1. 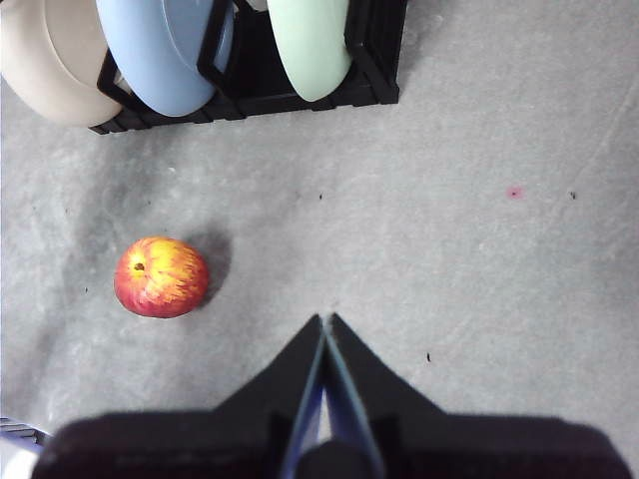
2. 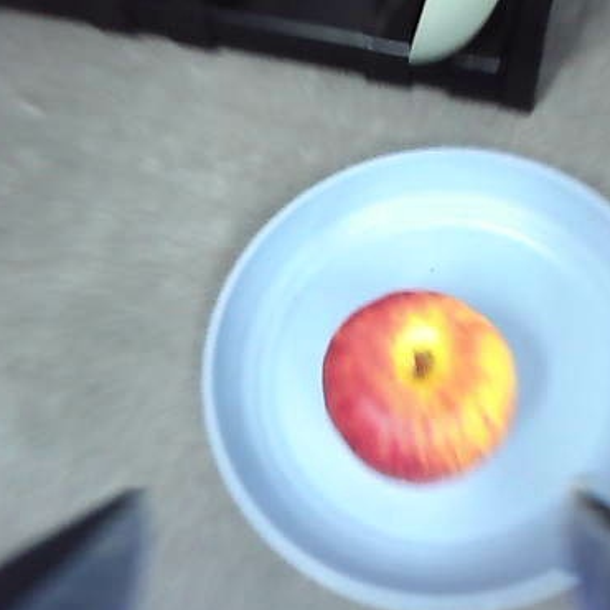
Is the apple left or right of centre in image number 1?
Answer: left
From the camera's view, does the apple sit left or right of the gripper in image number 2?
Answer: right
